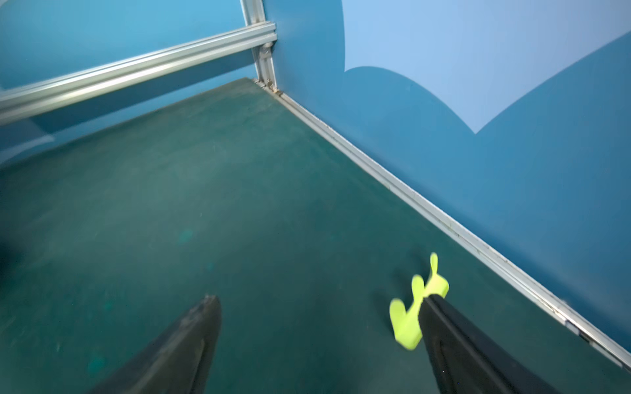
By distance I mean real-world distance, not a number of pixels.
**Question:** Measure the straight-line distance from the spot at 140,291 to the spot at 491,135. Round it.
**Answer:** 15 in.

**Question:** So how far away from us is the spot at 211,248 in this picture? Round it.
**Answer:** 10 in.

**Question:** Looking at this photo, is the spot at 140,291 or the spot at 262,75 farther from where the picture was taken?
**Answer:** The spot at 262,75.

